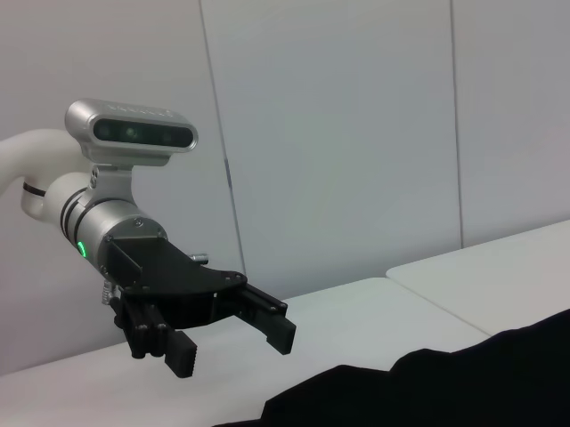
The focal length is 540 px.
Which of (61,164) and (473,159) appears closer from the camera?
(61,164)

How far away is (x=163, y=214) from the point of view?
832mm

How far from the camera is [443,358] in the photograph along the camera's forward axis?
60.2 centimetres

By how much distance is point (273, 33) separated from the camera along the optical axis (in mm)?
799

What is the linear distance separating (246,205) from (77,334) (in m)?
0.325

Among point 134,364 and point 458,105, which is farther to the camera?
point 458,105

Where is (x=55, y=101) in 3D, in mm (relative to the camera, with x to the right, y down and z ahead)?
(-323, -156, 749)

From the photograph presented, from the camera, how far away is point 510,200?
98.3cm

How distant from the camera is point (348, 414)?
529 mm

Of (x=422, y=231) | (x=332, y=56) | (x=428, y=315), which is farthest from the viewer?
(x=422, y=231)

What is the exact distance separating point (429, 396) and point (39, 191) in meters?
0.420

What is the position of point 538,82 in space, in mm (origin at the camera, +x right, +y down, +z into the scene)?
(422, -226, 928)

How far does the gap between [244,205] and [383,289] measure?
0.832 ft

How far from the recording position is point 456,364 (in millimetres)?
587

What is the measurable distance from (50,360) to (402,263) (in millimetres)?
593

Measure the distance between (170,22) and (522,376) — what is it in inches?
24.68

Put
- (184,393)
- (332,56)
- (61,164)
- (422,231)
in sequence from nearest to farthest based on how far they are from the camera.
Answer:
(61,164) → (184,393) → (332,56) → (422,231)

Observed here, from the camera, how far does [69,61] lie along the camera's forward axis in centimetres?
74.0

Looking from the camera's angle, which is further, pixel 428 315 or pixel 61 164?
pixel 428 315

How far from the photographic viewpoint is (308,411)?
1.777 feet

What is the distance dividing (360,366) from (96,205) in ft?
1.133

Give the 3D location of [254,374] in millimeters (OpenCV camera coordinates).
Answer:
(-43, 188, 637)

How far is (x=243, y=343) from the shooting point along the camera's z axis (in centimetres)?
71.5
